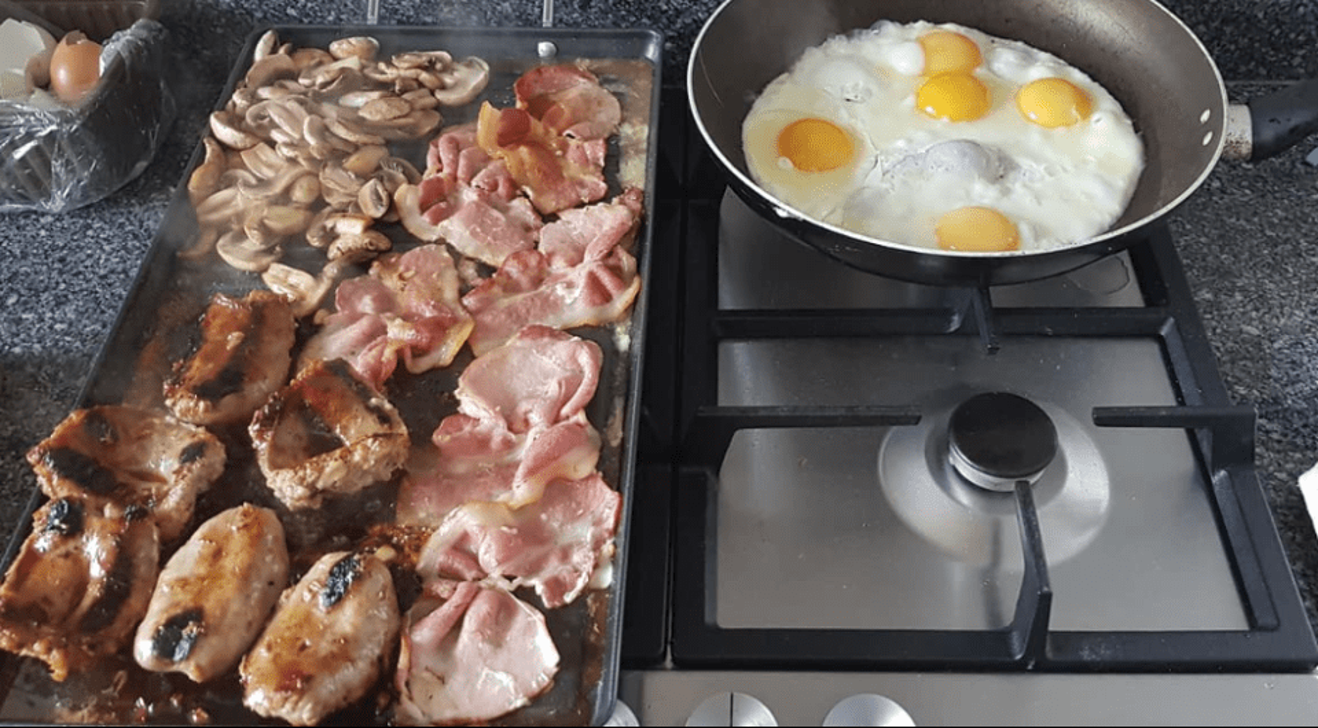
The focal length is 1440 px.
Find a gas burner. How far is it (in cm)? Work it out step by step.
Position in the image: (983, 506)
Opposite edges: (878, 462), (1109, 495)
Apparent size = √((1109 − 878)² + (495 − 462)²) = 233 px
Actual size ≈ 11.7 cm
Distance from the camera = focal length × actual size ÷ apparent size = 1440 × 11.7 ÷ 233 = 72.3 cm
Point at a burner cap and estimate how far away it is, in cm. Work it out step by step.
Position in the image: (1001, 440)
Opposite edges: (947, 436), (1056, 445)
Apparent size = √((1056 − 947)² + (445 − 436)²) = 109 px
Actual size ≈ 5.4 cm
Distance from the camera = focal length × actual size ÷ apparent size = 1440 × 5.4 ÷ 109 = 71.3 cm
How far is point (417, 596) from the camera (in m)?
0.68
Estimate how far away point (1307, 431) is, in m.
0.75
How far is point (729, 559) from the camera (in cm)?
70.7
